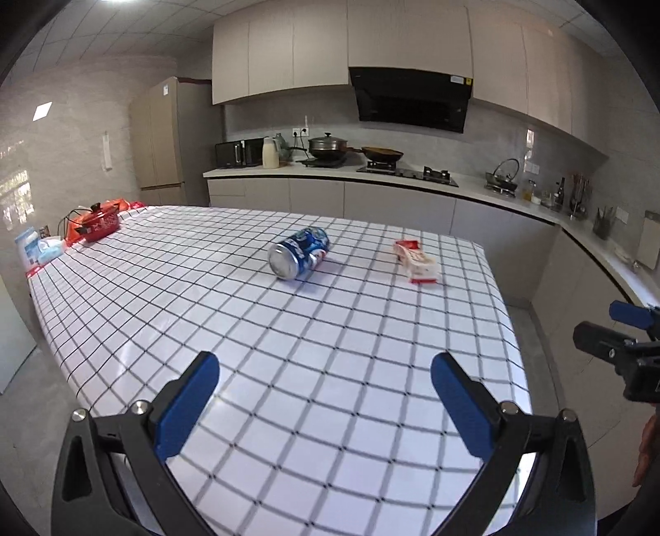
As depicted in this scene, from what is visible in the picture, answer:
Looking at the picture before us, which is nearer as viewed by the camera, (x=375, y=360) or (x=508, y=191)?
(x=375, y=360)

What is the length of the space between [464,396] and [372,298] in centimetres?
29.6

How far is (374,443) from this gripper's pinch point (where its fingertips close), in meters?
0.13

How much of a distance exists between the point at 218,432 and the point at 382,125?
7.200 ft

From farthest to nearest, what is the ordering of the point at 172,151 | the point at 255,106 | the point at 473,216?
the point at 255,106, the point at 172,151, the point at 473,216

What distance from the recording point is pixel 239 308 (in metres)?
0.35

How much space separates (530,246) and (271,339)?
1864 mm

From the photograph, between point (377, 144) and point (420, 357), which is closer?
point (420, 357)

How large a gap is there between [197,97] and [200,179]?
2.739 feet

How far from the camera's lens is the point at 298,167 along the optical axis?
1797 millimetres

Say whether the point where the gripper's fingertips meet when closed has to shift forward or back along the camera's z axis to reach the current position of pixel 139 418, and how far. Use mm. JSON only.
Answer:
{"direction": "back", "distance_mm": 76}

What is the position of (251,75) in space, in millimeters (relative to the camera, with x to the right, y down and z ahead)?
(-577, -1700, 1505)

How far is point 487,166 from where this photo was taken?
1.59 m

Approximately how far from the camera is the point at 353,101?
1703 millimetres

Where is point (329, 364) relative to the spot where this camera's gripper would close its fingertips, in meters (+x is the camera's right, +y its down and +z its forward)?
(0.009, 0.056, 0.138)

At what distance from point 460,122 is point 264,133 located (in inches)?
69.47

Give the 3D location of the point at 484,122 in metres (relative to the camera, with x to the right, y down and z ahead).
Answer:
(1.301, -1.269, 1.402)

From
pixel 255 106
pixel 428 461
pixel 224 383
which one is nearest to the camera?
pixel 428 461

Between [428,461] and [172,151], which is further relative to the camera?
[172,151]

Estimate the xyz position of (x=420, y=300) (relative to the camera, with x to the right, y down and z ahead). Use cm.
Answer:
(14.9, 2.9, 36.0)

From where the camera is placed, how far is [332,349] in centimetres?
28.5

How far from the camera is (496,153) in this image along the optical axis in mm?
1499

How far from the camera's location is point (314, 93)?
5.771 feet

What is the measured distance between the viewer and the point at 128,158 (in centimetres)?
183.7

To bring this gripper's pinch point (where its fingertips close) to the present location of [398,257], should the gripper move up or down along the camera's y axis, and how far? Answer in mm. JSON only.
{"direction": "up", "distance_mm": 80}

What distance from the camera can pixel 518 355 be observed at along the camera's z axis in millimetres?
260

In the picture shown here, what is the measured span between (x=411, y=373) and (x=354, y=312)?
0.12 metres
